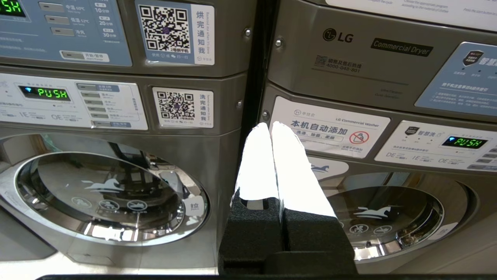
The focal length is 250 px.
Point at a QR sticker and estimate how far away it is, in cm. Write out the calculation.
Position in the image: (164, 20)
Opposite edges: (142, 27), (189, 31)
Size in pixels = √((189 − 142)² + (31 − 27)²) = 47 px
True size ≈ 6.3 cm
Depth = focal length × true size / size in pixels = 250 × 6.3 / 47 = 33.5 cm
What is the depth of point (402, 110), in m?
0.405
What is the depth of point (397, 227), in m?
0.783
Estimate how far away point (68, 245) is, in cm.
91.9
